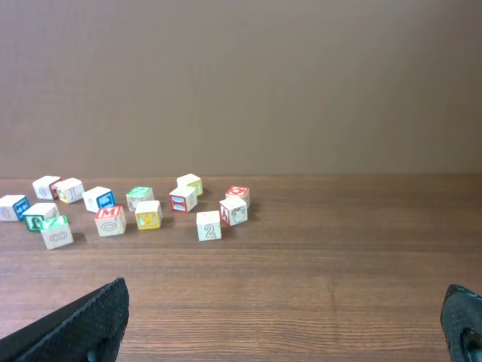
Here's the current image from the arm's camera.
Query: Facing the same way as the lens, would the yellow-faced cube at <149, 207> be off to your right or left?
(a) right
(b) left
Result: b
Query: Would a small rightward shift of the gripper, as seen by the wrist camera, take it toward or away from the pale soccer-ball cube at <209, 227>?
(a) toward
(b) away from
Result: b
